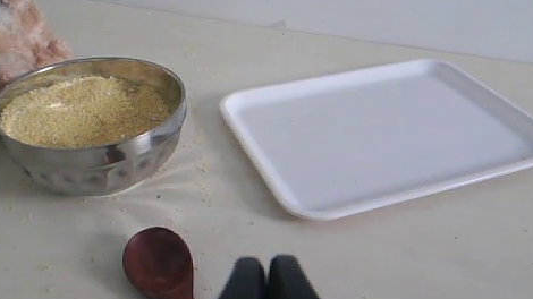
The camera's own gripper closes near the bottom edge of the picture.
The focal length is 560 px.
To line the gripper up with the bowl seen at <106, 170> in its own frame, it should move 0.107 metres left and 0.073 metres down.
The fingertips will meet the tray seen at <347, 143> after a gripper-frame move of 0.071 metres right, 0.094 metres down and 0.353 metres forward.
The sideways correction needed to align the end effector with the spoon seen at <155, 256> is 0.071 metres left.
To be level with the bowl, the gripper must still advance 0.245 metres.
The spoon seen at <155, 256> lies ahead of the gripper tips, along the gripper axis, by 0.213 metres.
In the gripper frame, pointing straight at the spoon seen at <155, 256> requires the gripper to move down.
